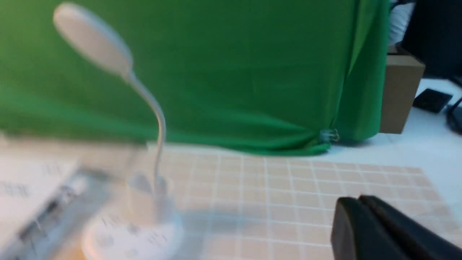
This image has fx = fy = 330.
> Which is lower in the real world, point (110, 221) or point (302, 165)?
Point (302, 165)
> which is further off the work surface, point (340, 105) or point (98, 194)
Point (340, 105)
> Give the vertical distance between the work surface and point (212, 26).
238 millimetres
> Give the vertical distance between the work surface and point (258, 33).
230 millimetres
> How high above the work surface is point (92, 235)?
35 millimetres
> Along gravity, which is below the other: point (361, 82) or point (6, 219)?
Point (6, 219)
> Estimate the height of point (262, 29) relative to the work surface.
237 millimetres
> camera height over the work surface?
393 millimetres
